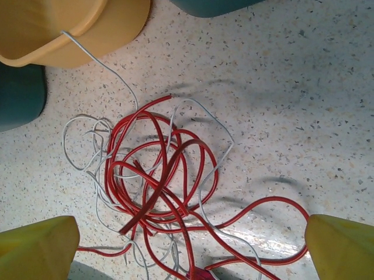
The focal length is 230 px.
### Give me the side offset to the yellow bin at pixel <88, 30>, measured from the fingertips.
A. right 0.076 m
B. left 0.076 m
B.

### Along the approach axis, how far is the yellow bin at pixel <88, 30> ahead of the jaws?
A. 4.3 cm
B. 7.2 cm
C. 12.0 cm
C.

